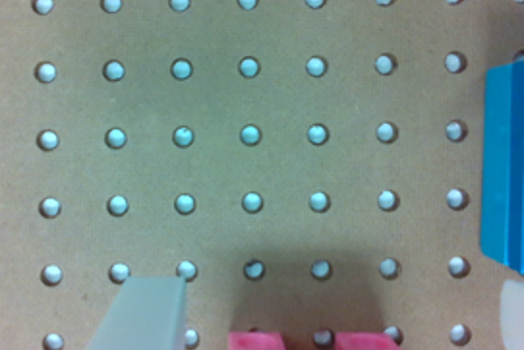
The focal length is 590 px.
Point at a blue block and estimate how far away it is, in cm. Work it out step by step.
Pixel: (505, 167)
Endpoints: (501, 66), (501, 262)
Apparent size = 262 - 66 = 196 px
Real size ≈ 6.7 cm
Depth = focal length · real size / apparent size = 590 · 6.7 / 196 = 20.2 cm
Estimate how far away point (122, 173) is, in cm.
22.2
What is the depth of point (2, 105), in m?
0.22
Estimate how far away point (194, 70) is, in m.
0.22
